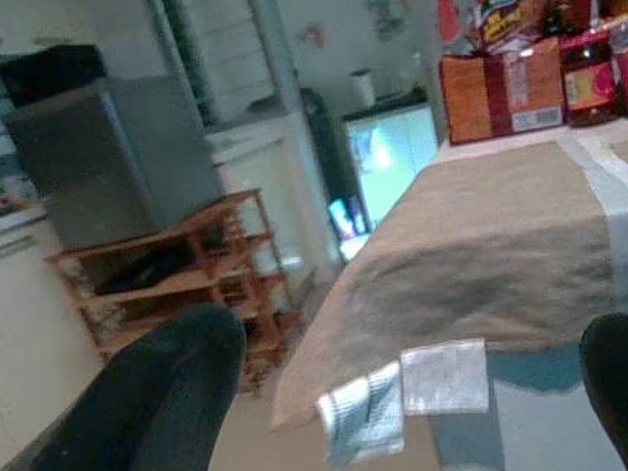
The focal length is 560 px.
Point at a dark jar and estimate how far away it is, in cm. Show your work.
Location: (585, 53)
Endpoints: (584, 33), (595, 123)
Apparent span = sqrt((595 - 584)**2 + (123 - 33)**2) = 91 px
Actual span ~ 10.6 cm
Depth = focal length * actual span / apparent span = 560 * 10.6 / 91 = 65.2 cm
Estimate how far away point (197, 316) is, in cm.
9.1
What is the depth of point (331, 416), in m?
0.382
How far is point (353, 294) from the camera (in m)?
0.398
